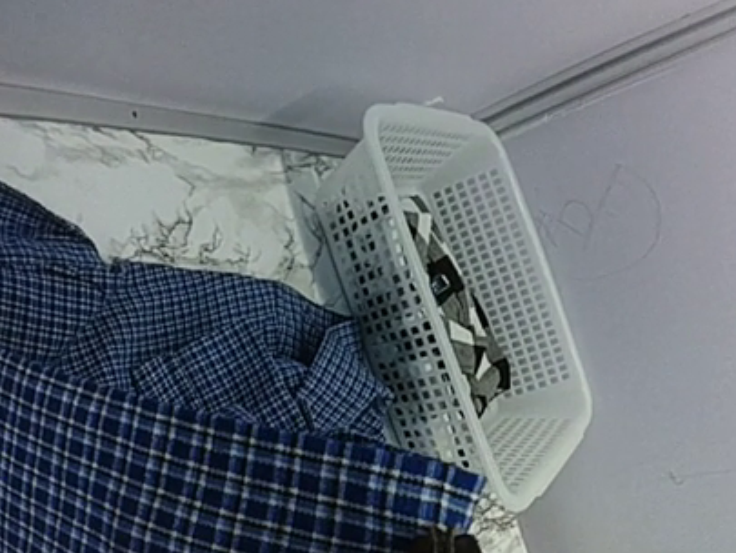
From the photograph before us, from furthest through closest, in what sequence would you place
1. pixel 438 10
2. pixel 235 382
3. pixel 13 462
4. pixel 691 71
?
1. pixel 691 71
2. pixel 438 10
3. pixel 235 382
4. pixel 13 462

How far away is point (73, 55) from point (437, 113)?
0.332 m

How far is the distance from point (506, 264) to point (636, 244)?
147 mm

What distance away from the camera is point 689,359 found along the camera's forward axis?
0.585m

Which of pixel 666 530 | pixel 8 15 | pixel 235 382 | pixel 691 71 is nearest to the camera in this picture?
pixel 8 15

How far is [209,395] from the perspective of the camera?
1.183 feet

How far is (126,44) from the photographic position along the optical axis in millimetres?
355

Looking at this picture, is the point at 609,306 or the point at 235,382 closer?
the point at 235,382

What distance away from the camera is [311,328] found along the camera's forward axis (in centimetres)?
48.8

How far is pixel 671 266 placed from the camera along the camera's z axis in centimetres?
59.3

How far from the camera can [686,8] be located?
1.674 feet

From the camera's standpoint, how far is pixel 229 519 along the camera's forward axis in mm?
107

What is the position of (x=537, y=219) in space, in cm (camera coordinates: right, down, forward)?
(19.3, -6.5, 68.0)

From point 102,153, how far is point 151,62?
7.0cm

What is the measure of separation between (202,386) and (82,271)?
9.9cm

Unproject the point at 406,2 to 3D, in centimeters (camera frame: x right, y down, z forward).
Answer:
(2.4, -19.3, 40.3)

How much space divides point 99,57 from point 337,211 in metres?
0.238

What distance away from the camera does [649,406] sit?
0.614m

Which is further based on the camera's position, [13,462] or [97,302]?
[97,302]

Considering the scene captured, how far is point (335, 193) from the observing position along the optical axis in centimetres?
51.8

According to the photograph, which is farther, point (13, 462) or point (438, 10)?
point (438, 10)

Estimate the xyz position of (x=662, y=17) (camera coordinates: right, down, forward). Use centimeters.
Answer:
(28.9, -25.8, 52.2)

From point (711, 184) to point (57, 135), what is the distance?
594 mm
